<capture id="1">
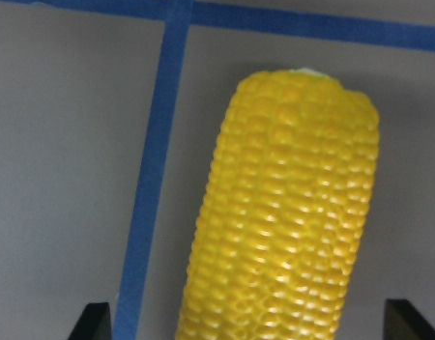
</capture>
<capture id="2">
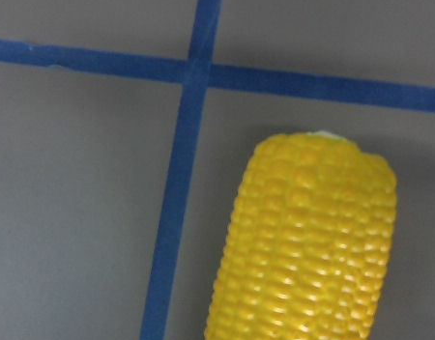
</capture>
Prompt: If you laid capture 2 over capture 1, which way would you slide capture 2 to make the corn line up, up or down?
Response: Up

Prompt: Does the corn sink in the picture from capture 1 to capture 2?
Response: Yes

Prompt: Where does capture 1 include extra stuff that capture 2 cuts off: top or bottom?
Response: Bottom

